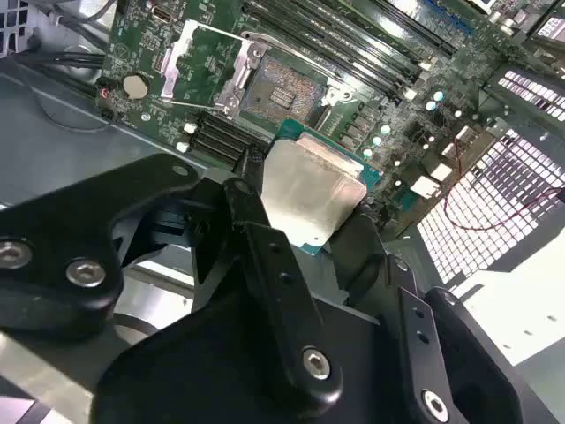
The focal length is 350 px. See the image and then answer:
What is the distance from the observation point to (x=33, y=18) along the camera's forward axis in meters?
0.28

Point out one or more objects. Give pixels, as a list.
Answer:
- cpu cover [175,64]

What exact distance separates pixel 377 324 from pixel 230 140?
25.9 centimetres

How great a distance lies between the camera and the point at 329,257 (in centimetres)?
33.0

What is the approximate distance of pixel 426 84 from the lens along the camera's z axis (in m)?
0.29

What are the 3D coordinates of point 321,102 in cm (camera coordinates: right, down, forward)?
(3.5, -9.2, 29.8)

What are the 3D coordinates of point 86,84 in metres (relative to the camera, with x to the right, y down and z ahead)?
(-0.174, -0.113, 0.312)

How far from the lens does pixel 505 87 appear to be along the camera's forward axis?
265 millimetres

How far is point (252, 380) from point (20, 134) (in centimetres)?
27.3

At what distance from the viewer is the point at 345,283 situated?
5.11 inches

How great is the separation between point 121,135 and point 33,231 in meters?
0.27

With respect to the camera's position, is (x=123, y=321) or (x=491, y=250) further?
(x=123, y=321)

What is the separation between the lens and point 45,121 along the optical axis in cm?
27.1

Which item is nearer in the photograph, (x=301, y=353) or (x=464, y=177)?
(x=301, y=353)

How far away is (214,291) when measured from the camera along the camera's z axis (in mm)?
94

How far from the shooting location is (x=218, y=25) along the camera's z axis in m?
0.27

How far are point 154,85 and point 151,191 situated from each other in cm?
24.3

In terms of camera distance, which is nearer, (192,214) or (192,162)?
(192,214)
